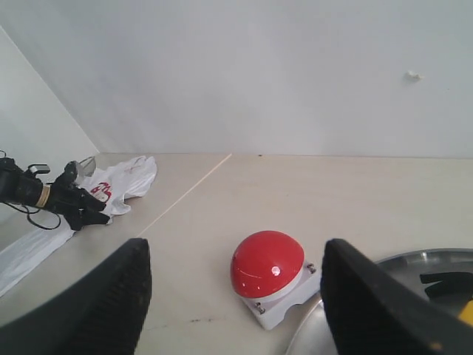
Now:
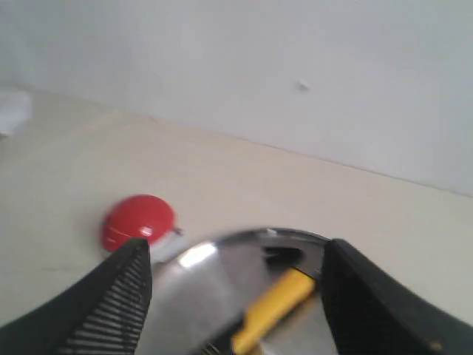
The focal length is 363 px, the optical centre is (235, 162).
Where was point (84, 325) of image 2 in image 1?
on the gripper
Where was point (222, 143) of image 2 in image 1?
[340, 163]
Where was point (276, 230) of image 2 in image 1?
[427, 252]
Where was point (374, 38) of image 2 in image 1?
out of view
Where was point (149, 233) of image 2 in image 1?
[278, 272]
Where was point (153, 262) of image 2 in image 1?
[291, 306]
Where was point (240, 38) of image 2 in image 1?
[337, 47]
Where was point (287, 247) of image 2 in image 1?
[451, 272]
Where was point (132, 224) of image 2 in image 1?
[260, 265]
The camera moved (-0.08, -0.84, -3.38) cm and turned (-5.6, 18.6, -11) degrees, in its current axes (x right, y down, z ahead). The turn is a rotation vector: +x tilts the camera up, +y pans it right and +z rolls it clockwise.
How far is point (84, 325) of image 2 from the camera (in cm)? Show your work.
Same point in image 1: it moves with the camera, so can't triangulate
Estimated depth ≈ 7.1 cm
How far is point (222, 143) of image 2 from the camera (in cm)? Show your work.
Same point in image 1: (340, 163)
Lens distortion: small
Corrected for the turn = (340, 163) rotated by (5.6, -18.6, 11) degrees = (221, 136)
Disparity in y = 136 − 143 = -7 px, too small to triangulate
Estimated depth ≈ 64.9 cm
